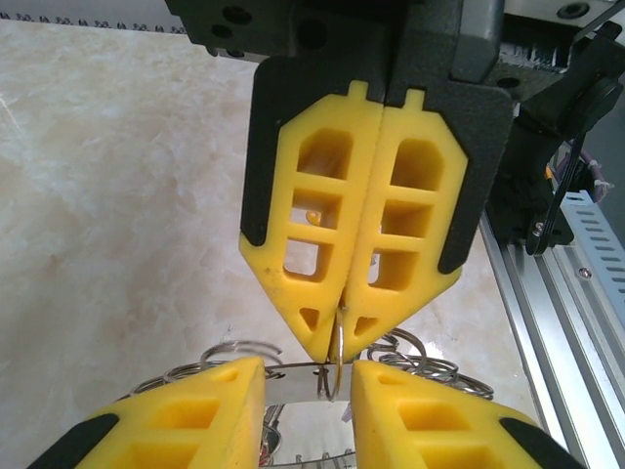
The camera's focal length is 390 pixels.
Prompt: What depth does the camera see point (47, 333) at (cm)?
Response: 26.5 cm

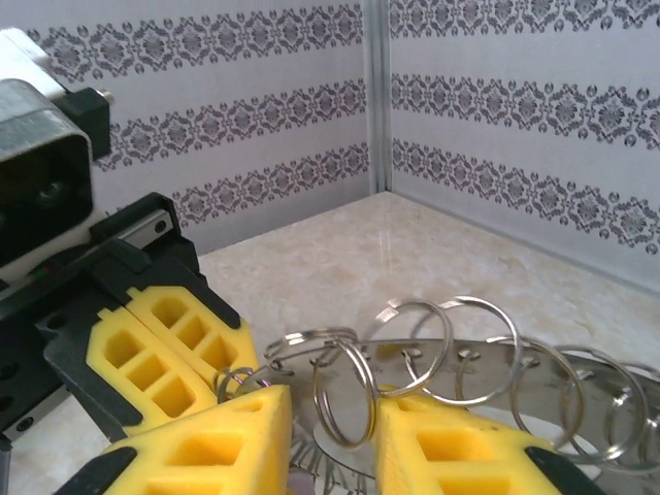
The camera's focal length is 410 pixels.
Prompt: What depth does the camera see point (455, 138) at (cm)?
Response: 74.8 cm

